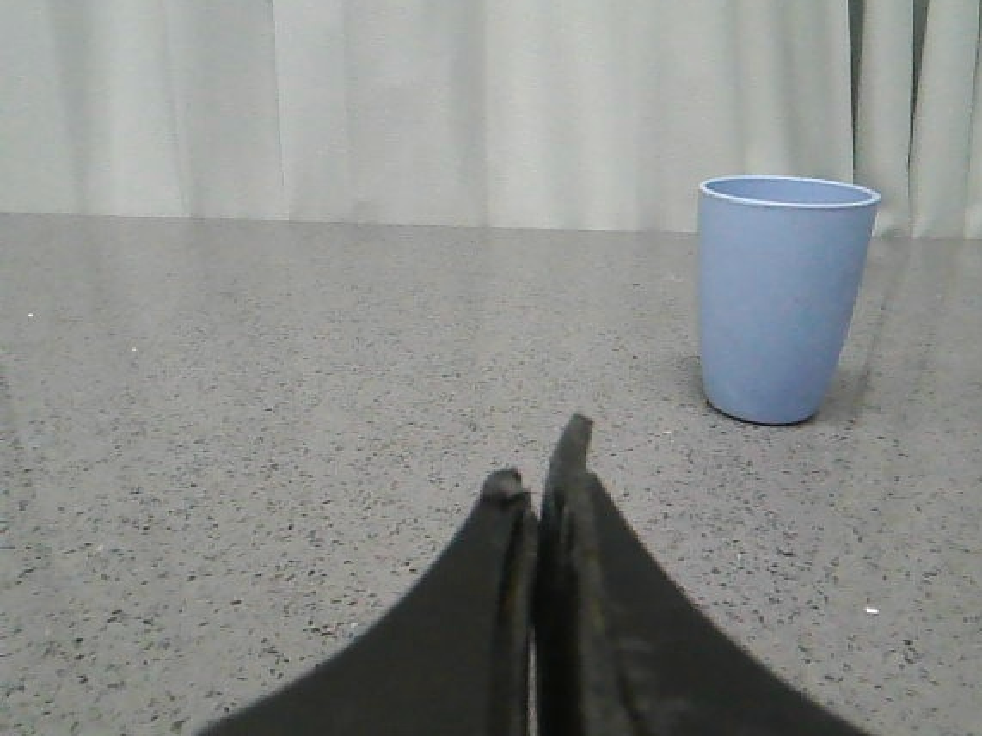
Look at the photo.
Query: To grasp the blue cup, what opening width is needed? Answer in cm. Number only.
Result: 6.8
Query: How long is the blue cup in reality? Answer in cm. Number only.
Result: 12.2
